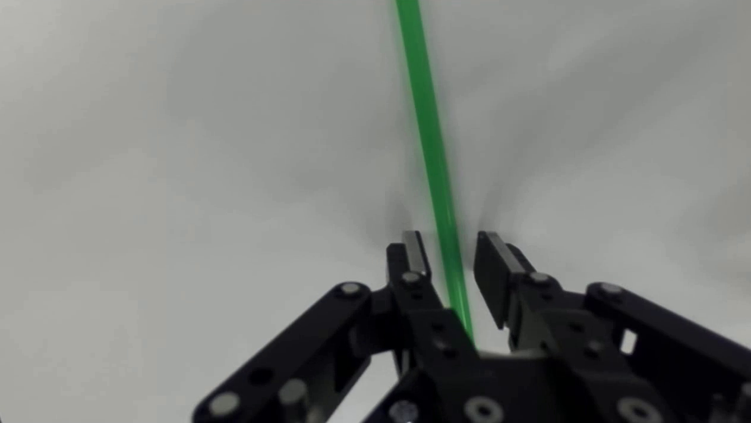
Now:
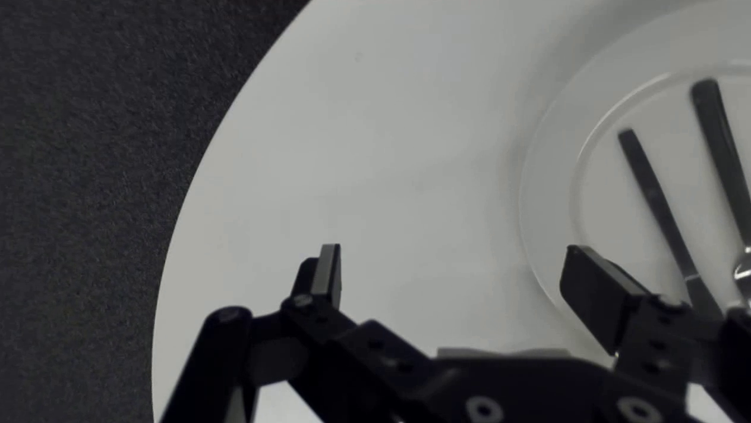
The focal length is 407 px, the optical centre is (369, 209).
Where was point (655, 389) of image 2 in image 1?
on the gripper
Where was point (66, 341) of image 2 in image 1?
out of view
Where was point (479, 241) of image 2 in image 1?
out of view
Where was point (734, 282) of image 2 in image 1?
out of view
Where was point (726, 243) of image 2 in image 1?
out of view
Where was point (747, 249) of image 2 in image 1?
out of view
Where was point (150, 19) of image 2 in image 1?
out of view
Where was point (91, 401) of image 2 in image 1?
out of view
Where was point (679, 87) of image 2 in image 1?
out of view
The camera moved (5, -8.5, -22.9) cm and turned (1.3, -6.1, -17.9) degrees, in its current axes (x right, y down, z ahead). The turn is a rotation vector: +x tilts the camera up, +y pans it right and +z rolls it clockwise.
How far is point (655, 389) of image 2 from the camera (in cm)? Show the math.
Same point in image 1: it moves with the camera, so can't triangulate
Depth ~ 7.5 cm
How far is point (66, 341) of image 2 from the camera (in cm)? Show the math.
Same point in image 1: out of view, so can't triangulate
Depth ~ 155.5 cm
